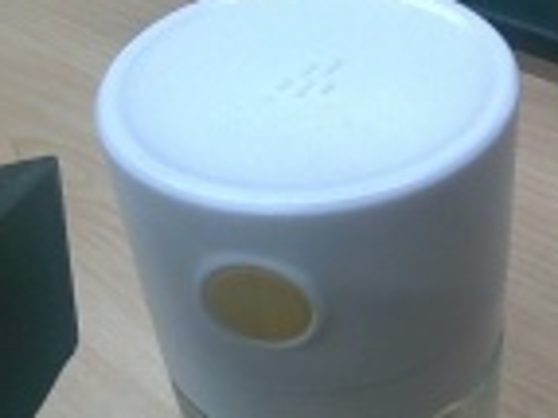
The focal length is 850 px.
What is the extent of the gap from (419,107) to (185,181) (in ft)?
0.11

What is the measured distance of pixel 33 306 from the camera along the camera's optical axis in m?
0.09

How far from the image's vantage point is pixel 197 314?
0.12 meters

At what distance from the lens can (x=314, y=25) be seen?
0.447ft

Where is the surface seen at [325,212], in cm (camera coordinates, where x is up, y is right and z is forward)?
(0.0, 0.6, 10.4)

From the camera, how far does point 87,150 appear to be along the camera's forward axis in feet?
1.14

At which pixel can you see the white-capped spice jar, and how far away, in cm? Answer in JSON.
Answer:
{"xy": [314, 291], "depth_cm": 11.0}

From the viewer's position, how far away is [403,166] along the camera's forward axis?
0.11 m

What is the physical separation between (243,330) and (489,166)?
0.04 metres

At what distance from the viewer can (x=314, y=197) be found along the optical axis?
105mm

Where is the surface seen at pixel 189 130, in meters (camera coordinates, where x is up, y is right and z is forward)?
(0.011, -0.012, 0.117)

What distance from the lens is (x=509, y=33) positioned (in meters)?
0.37

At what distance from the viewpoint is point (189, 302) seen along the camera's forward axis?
0.391 feet

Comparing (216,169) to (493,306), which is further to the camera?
(493,306)

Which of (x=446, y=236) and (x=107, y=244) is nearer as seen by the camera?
(x=446, y=236)

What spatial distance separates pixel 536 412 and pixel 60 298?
0.575ft

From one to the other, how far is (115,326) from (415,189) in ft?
0.62

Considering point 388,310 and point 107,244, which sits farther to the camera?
point 107,244
